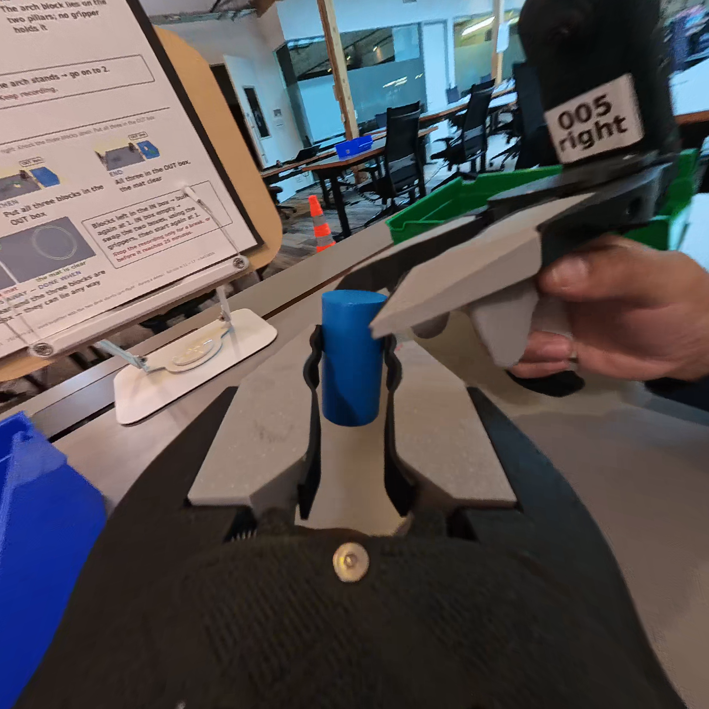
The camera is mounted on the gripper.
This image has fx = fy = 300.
closer: the point at (667, 577) or the point at (209, 317)	The point at (667, 577).
closer: the point at (142, 306) or the point at (680, 263)	The point at (680, 263).
the point at (362, 415) distance to camera	140 millimeters.
depth of the point at (698, 624)	136 millimeters.
depth of the point at (540, 18)	133 millimeters.
point-to-point distance the point at (540, 18)–the point at (209, 317)	563 millimeters.
d(the point at (680, 263), the point at (362, 415))	163 millimeters.
